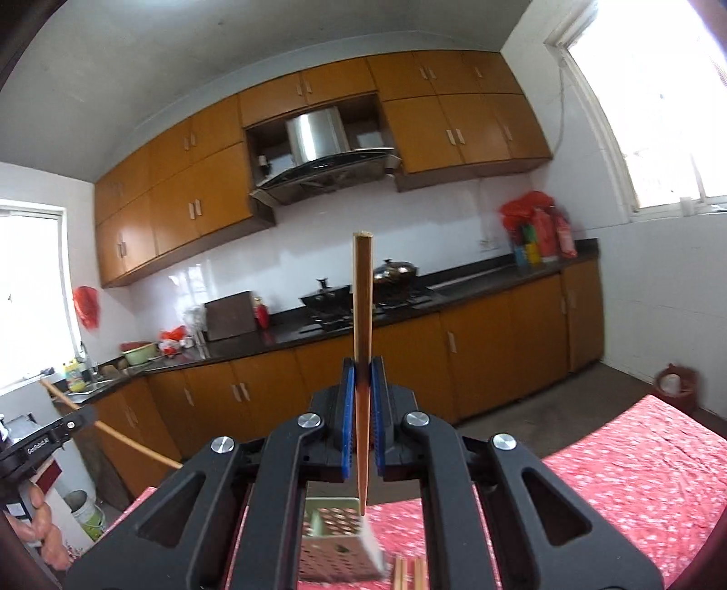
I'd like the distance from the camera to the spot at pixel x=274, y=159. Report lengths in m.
1.84

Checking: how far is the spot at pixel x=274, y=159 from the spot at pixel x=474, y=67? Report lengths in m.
1.66

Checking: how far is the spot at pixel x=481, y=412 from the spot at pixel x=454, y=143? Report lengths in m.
1.63

